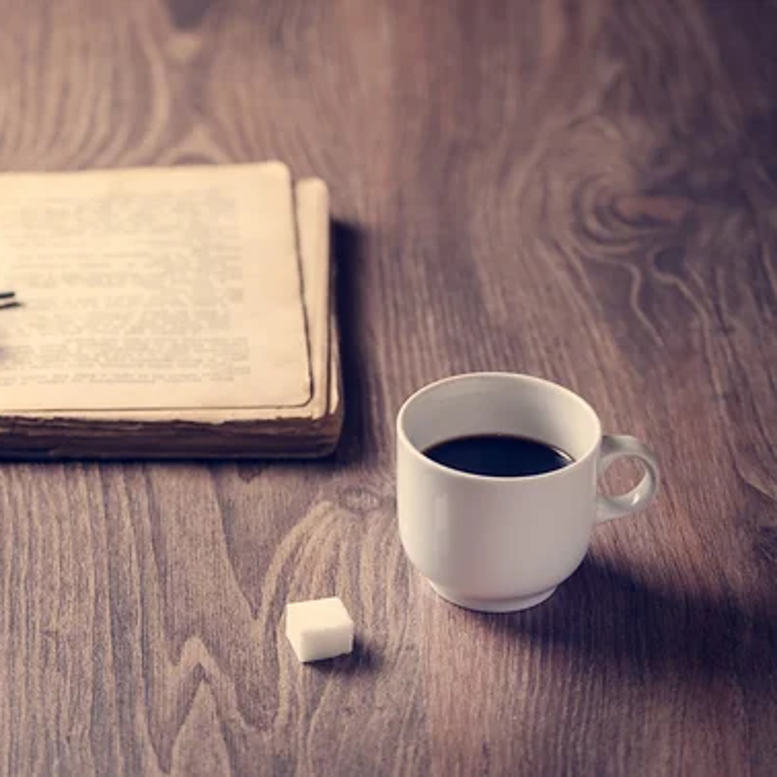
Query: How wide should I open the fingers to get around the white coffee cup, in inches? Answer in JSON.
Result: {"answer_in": 2.9}
